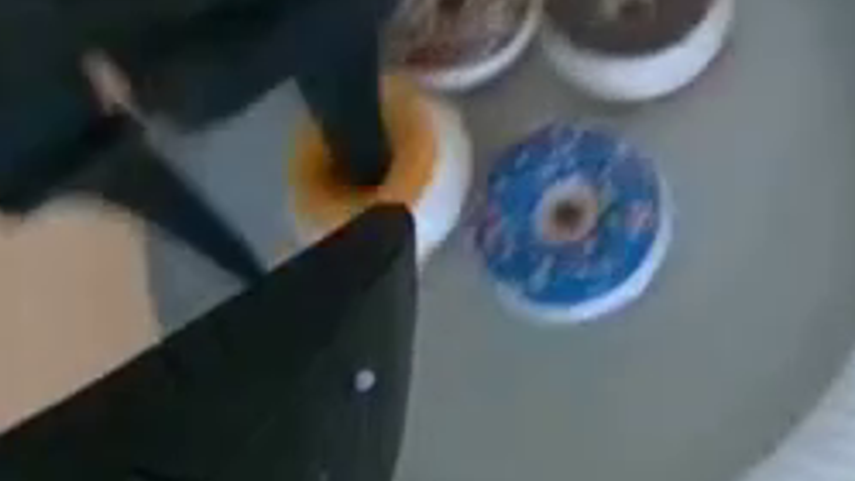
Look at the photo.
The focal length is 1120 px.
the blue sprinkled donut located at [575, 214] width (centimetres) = 4.5
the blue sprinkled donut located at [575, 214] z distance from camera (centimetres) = 26.9
